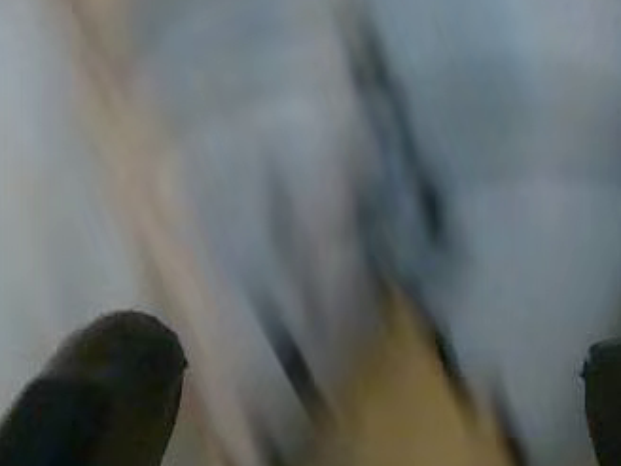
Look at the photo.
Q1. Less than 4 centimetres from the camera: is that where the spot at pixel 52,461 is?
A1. No

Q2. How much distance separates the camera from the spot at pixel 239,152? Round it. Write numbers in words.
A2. Nineteen centimetres

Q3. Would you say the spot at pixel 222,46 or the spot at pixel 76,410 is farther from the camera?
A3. The spot at pixel 222,46

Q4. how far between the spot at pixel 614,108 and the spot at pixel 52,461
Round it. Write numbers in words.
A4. Twenty centimetres

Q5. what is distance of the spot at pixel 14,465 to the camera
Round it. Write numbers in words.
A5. Seven centimetres

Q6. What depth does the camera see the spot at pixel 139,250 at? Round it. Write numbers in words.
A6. Nineteen centimetres

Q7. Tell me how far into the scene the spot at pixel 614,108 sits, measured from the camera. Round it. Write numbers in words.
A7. Twenty-two centimetres

